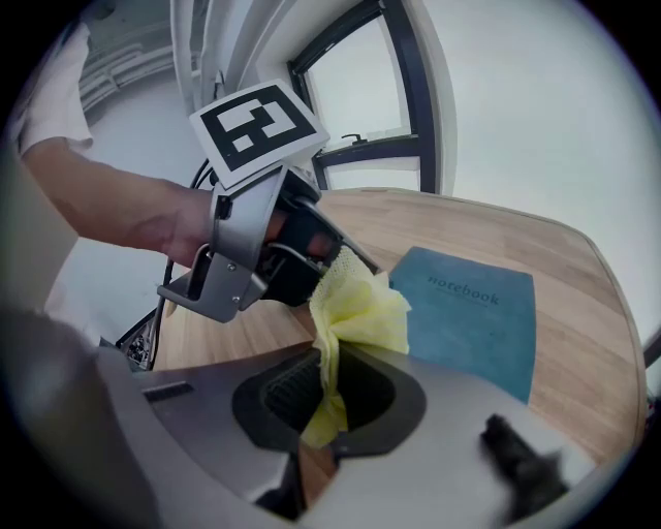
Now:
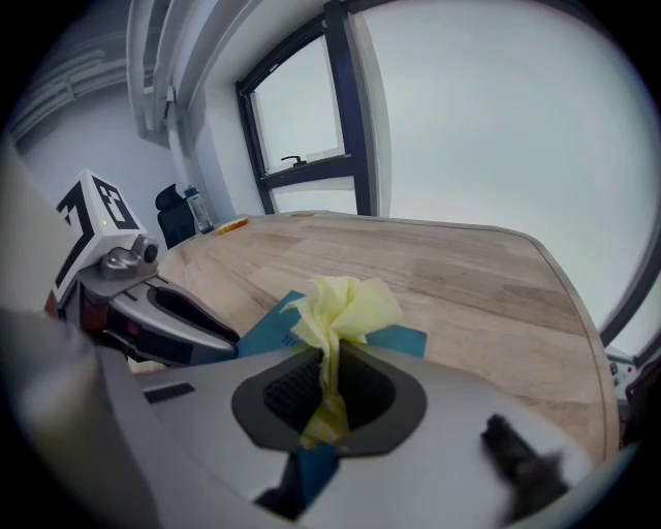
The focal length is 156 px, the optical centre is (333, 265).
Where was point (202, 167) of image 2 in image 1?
hidden
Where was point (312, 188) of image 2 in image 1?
[372, 167]
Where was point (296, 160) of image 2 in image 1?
[356, 139]
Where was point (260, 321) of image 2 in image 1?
[399, 268]
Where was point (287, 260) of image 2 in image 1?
[388, 226]
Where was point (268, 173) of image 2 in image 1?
[324, 151]
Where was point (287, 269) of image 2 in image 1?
[393, 232]
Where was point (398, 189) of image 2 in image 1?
[462, 173]
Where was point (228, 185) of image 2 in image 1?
hidden
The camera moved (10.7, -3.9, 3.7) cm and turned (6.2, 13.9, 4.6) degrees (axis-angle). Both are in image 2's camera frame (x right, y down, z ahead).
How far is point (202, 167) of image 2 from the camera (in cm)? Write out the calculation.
Same point in image 1: hidden, so can't triangulate
Depth ~ 111.5 cm
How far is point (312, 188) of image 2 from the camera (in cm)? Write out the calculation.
Same point in image 1: (372, 167)
Lens distortion: too large to triangulate
Depth ~ 92.2 cm
